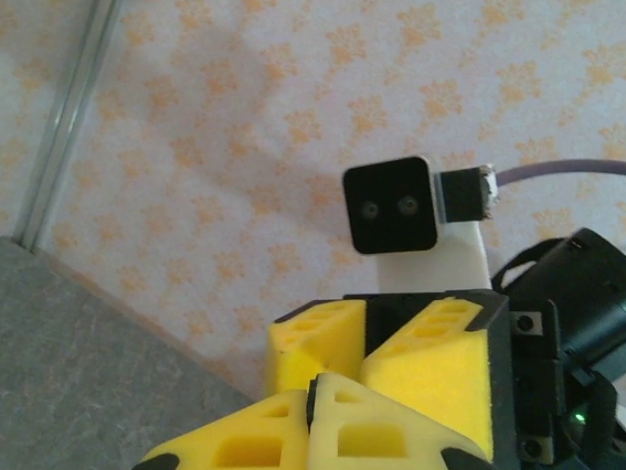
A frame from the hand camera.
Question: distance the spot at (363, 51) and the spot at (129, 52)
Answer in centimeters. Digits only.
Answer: 34.9

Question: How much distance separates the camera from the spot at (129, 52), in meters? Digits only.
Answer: 0.641

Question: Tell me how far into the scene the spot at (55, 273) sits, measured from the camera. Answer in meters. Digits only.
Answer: 0.704

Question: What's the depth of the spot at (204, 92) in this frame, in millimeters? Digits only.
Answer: 632

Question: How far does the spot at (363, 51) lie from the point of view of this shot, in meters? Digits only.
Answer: 0.569

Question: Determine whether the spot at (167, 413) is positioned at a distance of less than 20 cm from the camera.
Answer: no

